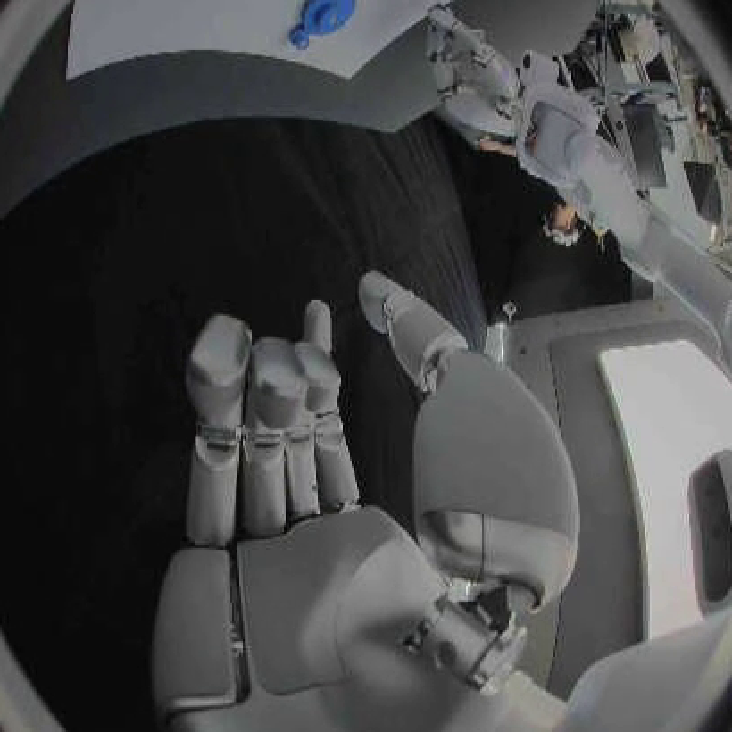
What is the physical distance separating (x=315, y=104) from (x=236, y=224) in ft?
0.78

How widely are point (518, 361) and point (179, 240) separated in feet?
10.16

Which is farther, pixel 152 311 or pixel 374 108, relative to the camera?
pixel 374 108

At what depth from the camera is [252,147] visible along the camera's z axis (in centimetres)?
28.4

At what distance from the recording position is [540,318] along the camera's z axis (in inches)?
106.41

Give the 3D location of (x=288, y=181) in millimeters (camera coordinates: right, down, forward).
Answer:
(-131, -253, 352)

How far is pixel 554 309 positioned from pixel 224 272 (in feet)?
11.51

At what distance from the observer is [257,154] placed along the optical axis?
0.962 ft

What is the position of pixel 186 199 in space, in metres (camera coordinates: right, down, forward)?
(-0.214, -0.163, 0.214)

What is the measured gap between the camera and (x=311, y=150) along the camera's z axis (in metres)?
0.39

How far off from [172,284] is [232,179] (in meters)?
0.15

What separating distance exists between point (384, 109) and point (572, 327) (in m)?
3.02

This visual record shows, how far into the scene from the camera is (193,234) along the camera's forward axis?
0.749 ft

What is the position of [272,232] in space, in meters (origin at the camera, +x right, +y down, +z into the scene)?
(-0.144, -0.165, 0.334)

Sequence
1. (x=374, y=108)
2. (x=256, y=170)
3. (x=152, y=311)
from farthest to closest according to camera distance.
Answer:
(x=374, y=108)
(x=256, y=170)
(x=152, y=311)

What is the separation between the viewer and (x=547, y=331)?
250.7cm

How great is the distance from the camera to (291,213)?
0.36 metres

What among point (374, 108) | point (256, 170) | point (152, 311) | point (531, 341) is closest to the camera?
point (152, 311)

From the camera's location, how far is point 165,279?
0.668 ft

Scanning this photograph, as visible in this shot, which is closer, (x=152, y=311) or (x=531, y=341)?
(x=152, y=311)

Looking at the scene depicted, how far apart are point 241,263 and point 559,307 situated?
3472mm

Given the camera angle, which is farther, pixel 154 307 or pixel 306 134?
pixel 306 134

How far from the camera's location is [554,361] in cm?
220.0
